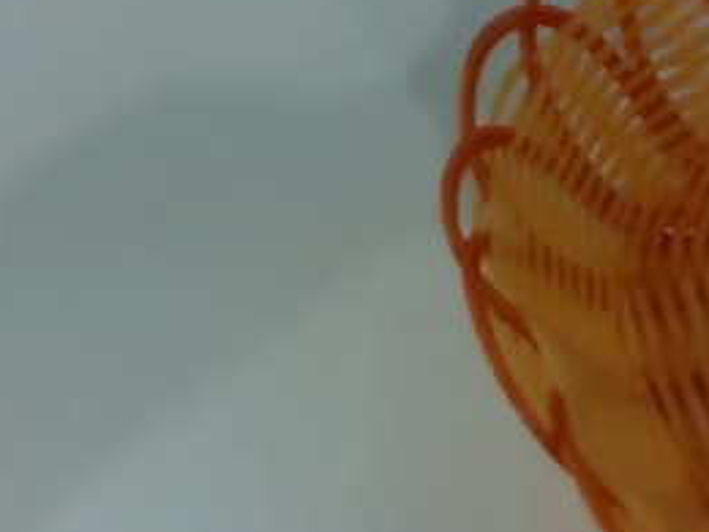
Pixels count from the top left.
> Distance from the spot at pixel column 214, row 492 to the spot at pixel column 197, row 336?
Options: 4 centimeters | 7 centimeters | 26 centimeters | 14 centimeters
4 centimeters
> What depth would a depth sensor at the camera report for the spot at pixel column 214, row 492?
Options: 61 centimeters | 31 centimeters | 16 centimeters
31 centimeters
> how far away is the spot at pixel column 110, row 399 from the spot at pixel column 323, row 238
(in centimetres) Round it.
6 centimeters
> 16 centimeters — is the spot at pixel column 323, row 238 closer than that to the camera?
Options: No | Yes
No
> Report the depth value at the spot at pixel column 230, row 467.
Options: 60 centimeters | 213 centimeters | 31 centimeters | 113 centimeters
31 centimeters
